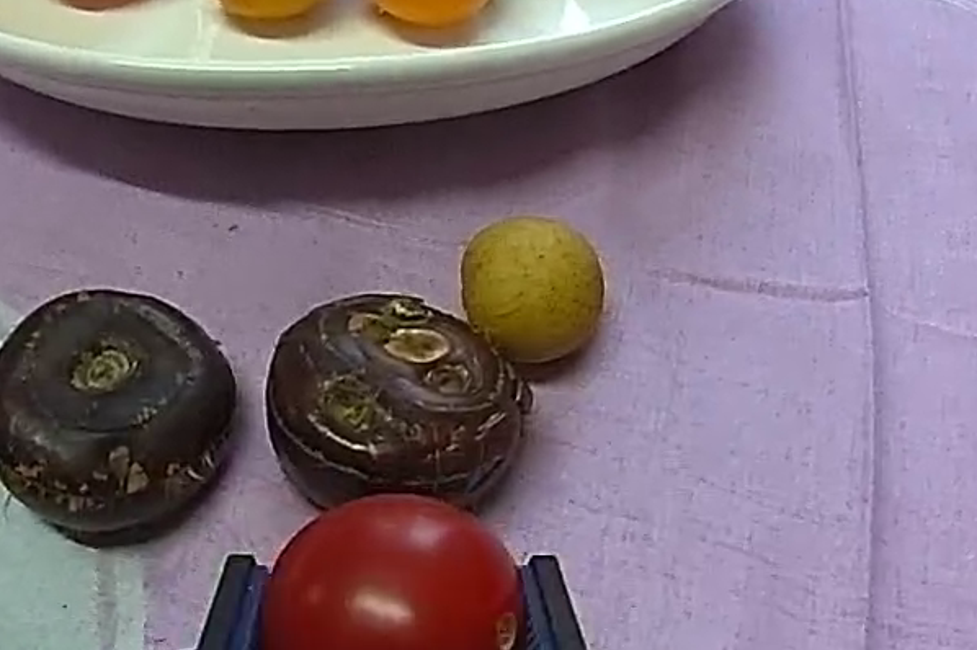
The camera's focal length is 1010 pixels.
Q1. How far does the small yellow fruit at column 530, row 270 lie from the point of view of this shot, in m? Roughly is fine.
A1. 0.17 m

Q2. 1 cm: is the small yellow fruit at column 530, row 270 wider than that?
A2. yes

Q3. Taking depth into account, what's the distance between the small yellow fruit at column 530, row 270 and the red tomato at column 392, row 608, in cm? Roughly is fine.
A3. 8 cm

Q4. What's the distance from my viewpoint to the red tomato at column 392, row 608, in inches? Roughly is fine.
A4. 4 in

